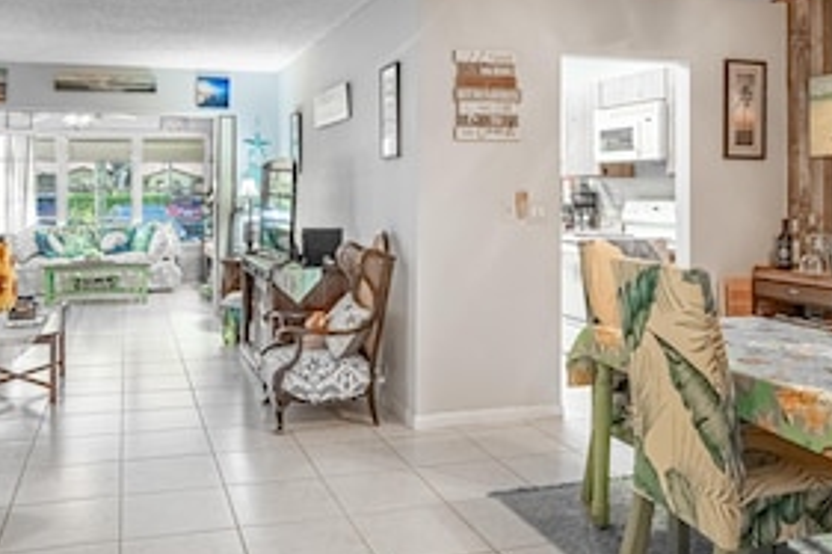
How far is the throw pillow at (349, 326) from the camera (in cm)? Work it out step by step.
Opposite edges: (355, 298), (331, 356)
Actual span ≈ 33.5 cm
Span in pixels = sqrt((355 - 331)^2 + (356 - 298)^2) = 63 px
Focal length ≈ 880 px
Distance from the camera = focal length * actual span / span in pixels = 880 * 33.5 / 63 = 467.9 cm
